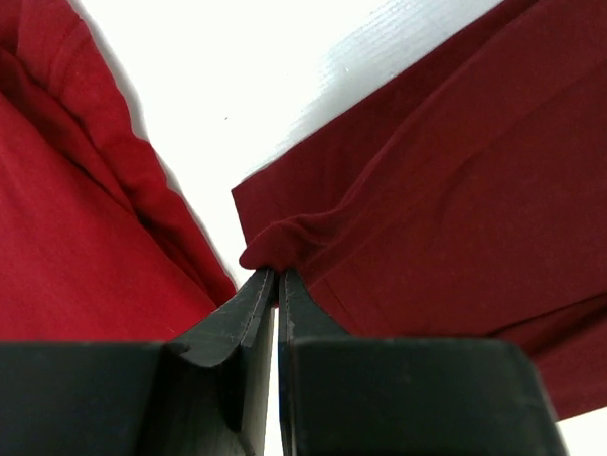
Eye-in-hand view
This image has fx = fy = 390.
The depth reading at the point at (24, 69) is 19.5 cm.
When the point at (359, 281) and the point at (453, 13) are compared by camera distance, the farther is the point at (359, 281).
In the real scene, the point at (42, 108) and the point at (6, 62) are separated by 2.6 cm, point to point.
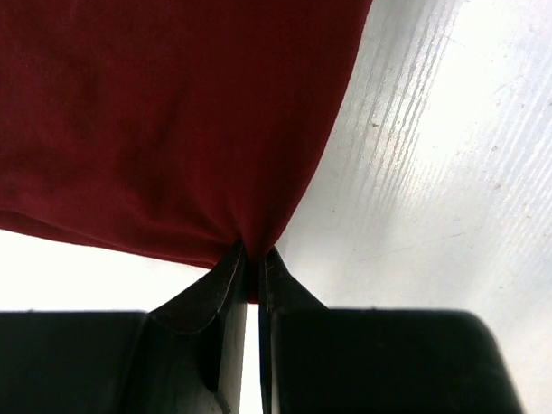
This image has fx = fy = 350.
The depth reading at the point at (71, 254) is 18.2 cm.
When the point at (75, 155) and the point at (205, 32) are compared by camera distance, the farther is the point at (75, 155).
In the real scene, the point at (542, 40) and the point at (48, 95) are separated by 18.1 cm, point to point.
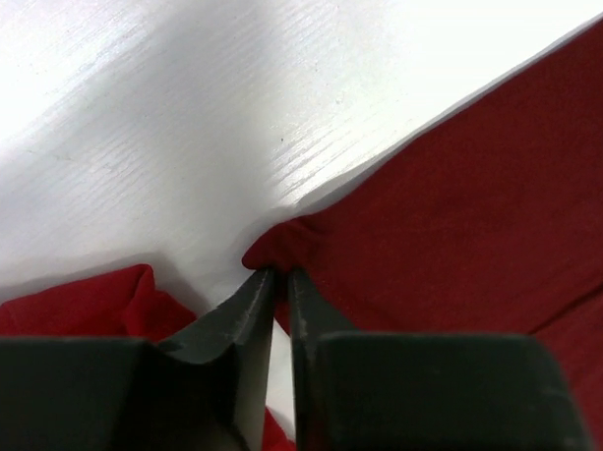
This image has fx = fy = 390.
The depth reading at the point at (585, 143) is 15.2 cm.
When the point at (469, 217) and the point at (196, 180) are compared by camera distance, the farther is the point at (469, 217).
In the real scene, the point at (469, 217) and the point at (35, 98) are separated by 15.6 cm, point to point.
